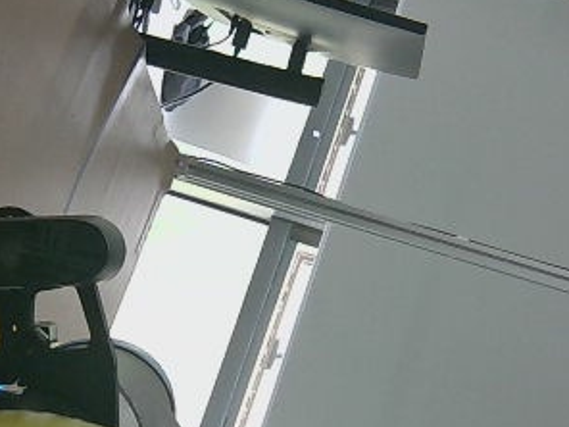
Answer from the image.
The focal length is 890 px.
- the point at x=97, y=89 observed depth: 40.8in.
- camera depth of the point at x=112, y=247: 11.9in.
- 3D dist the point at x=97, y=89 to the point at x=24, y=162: 7.0in.
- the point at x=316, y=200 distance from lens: 61.2in.
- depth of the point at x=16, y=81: 32.6in.
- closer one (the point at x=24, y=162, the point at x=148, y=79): The point at x=24, y=162.
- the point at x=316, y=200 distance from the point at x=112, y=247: 49.5in.
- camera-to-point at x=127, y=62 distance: 43.9in.
